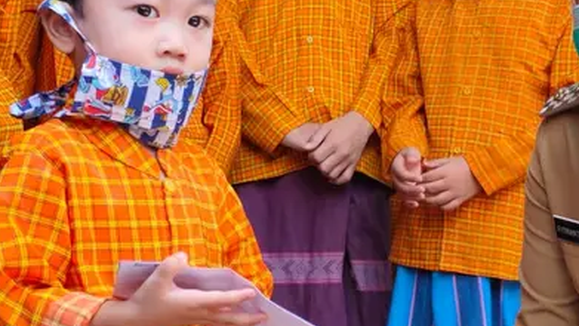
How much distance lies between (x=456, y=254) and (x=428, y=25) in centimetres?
65

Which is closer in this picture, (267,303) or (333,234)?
(267,303)

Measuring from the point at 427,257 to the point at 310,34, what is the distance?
660 millimetres

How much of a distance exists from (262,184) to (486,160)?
596mm

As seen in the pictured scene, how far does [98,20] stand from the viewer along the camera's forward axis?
1933 millimetres

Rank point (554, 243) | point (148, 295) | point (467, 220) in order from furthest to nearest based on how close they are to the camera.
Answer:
1. point (467, 220)
2. point (554, 243)
3. point (148, 295)

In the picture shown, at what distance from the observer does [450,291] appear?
10.8 feet

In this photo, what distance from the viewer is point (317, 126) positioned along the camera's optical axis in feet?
10.9

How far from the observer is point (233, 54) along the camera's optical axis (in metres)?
3.30

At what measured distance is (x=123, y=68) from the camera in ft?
6.18

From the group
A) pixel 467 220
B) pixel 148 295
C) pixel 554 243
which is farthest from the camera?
pixel 467 220

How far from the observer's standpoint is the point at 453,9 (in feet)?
11.5

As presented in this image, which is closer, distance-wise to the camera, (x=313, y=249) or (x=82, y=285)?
(x=82, y=285)

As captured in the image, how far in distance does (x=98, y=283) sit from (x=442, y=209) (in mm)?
1552

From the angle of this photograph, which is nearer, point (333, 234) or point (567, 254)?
point (567, 254)

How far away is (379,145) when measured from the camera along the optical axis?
3.47m

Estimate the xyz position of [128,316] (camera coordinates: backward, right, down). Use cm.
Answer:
(-173, -21, 20)

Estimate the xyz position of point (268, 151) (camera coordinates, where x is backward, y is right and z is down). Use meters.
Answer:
(-3.35, -0.05, -0.03)

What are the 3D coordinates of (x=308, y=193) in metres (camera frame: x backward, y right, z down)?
(-3.40, 0.05, 0.08)

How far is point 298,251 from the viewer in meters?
3.40

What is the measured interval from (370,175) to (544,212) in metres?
1.44

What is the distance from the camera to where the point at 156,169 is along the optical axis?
6.44 feet

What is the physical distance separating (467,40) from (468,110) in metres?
0.20
